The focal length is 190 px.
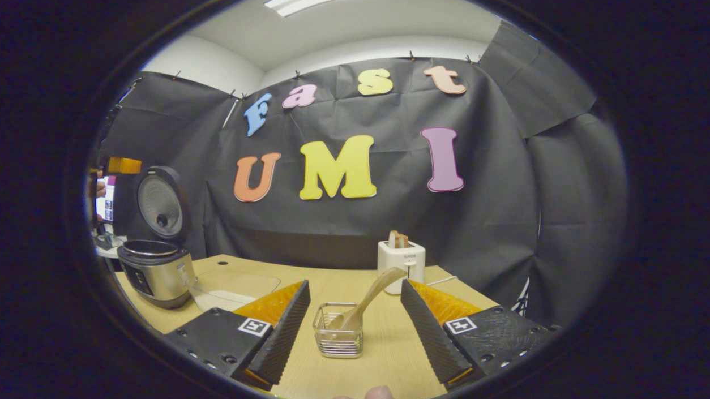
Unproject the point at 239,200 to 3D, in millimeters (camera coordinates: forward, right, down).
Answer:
(897, -640, -11)

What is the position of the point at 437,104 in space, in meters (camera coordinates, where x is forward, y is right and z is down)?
(0.703, 0.380, -0.510)

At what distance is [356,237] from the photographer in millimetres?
742

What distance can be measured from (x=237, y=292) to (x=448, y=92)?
4.155ft

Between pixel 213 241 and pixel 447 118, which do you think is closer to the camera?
pixel 447 118

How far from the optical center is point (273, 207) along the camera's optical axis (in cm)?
83.6

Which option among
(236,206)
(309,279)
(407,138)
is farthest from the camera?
(236,206)

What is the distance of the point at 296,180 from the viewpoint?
829 mm

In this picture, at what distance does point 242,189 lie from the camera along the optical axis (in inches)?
35.41

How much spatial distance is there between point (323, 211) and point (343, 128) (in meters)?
0.442

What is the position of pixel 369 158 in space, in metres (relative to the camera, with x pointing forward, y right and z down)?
(0.765, 0.061, -0.195)

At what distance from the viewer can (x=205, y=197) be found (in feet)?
2.981

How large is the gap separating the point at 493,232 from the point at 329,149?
0.820 meters

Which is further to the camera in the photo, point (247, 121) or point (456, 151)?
point (247, 121)

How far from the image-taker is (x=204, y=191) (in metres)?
0.902

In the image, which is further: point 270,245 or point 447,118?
point 270,245

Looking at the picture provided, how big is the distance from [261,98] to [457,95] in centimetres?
119.7

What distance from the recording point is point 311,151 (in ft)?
2.724

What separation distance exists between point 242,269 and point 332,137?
79.9cm

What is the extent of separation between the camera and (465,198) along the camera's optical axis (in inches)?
26.01

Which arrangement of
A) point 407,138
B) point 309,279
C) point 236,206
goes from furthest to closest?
point 236,206 > point 407,138 > point 309,279

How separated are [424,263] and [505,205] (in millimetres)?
469

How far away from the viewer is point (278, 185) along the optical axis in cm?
84.7
